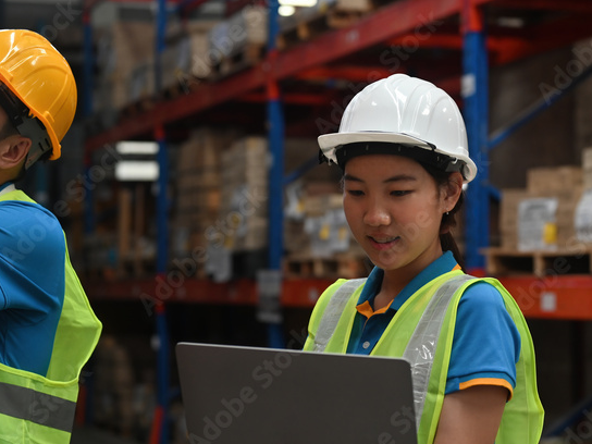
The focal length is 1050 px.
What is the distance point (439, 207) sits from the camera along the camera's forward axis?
207 cm

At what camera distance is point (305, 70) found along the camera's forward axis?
8.47m

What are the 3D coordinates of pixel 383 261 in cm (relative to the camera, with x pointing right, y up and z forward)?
(17, -8, 203)

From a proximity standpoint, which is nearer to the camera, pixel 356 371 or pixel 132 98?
pixel 356 371

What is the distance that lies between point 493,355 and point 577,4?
543 cm

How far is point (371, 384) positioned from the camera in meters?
1.69

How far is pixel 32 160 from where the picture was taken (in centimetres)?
237

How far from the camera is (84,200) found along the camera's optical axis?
15.0m

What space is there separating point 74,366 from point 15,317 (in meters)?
0.19

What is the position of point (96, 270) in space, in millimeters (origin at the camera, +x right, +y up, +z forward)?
(-2613, -635, 13765)

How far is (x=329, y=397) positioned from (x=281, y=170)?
728 centimetres

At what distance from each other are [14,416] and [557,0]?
542 centimetres

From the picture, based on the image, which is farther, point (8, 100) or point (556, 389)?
point (556, 389)

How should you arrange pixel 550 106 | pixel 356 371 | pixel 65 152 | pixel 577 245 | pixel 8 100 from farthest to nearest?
pixel 65 152 → pixel 550 106 → pixel 577 245 → pixel 8 100 → pixel 356 371

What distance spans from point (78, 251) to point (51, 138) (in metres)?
13.1

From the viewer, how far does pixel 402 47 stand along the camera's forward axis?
27.4 ft

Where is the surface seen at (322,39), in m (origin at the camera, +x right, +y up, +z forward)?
(0.20, 1.40, 8.12)

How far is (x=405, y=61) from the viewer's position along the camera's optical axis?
8.82 meters

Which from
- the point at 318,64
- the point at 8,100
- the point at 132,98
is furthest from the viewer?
the point at 132,98

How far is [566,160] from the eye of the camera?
24.8ft

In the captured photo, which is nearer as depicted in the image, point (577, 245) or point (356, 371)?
point (356, 371)

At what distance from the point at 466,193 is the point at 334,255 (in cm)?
185

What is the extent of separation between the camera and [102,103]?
527 inches
